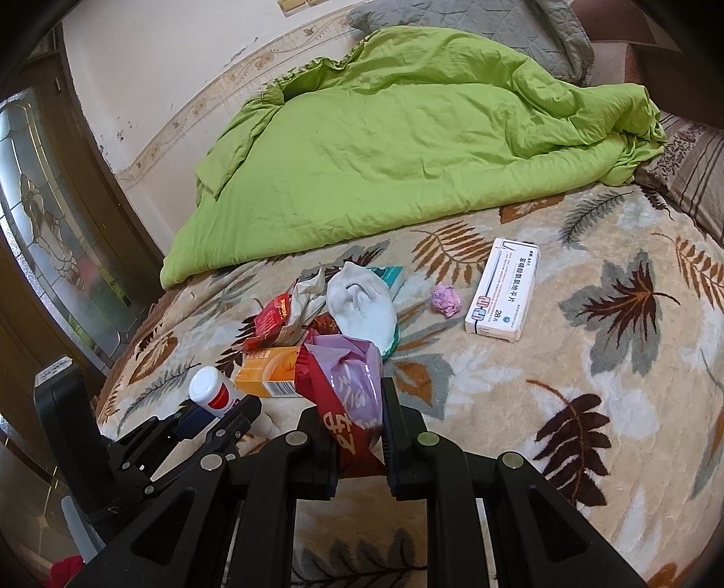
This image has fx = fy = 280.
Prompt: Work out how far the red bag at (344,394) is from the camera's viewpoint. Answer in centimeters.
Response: about 9.2 centimeters

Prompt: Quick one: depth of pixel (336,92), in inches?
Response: about 22.0 inches

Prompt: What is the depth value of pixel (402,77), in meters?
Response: about 0.462 meters

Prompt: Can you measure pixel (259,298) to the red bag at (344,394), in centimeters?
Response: about 37.0 centimeters

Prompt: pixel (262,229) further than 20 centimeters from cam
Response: yes

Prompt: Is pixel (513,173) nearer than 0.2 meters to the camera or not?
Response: no

